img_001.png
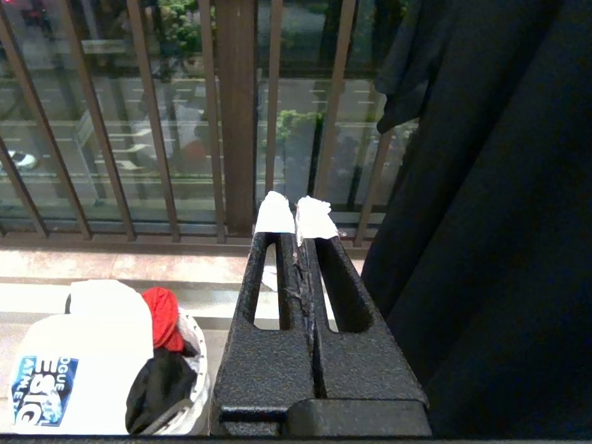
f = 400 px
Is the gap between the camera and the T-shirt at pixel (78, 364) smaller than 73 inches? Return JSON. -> {"value": true}
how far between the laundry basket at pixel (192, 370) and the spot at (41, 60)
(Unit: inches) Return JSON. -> {"value_in": 28}
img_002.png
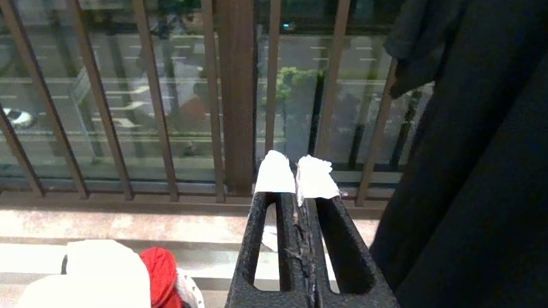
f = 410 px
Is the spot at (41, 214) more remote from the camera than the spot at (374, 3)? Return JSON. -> {"value": true}
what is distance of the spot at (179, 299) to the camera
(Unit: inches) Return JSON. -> {"value_in": 38}
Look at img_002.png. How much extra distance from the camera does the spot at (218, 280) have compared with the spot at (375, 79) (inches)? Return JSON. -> {"value_in": 13}
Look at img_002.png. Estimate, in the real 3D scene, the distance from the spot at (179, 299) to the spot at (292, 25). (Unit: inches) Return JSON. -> {"value_in": 26}
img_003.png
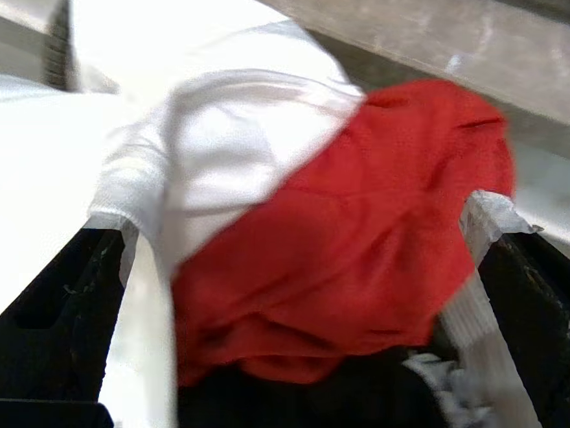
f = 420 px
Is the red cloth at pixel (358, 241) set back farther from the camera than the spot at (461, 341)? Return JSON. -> {"value": false}
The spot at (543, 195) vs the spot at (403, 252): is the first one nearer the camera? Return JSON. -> {"value": false}
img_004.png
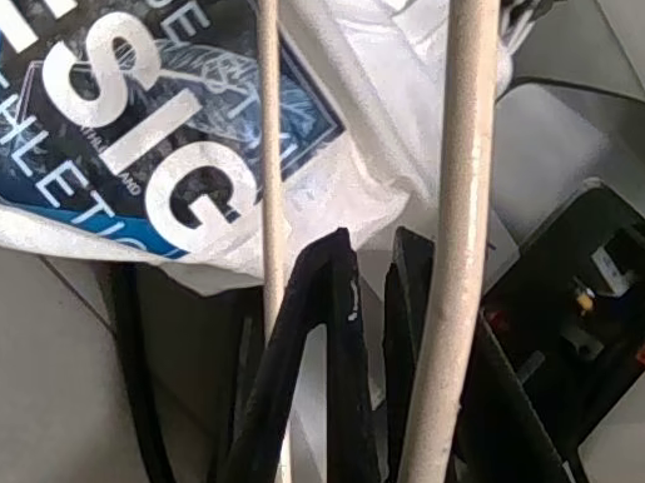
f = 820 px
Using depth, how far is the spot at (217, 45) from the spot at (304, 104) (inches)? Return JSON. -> {"value_in": 2}
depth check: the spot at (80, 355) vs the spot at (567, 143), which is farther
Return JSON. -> {"value": "spot at (80, 355)"}
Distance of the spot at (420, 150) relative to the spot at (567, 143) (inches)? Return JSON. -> {"value_in": 9}
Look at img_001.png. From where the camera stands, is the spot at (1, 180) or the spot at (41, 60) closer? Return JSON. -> {"value": "spot at (41, 60)"}
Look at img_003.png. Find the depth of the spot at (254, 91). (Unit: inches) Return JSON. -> {"value_in": 7}
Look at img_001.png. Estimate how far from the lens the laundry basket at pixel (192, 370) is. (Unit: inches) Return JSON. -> {"value_in": 34}
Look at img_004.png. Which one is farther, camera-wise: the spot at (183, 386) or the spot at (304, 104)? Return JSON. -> {"value": "spot at (183, 386)"}
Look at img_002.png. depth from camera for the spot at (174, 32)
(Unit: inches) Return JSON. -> {"value_in": 33}
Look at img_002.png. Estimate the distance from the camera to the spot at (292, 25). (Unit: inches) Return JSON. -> {"value_in": 32}
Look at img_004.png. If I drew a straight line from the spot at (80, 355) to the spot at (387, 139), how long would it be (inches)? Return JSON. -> {"value_in": 17}
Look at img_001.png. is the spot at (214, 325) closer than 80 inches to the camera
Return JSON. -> {"value": true}
